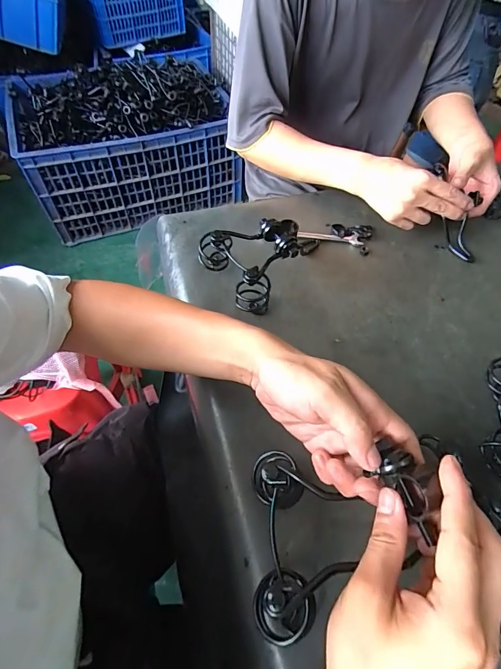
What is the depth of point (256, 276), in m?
0.472
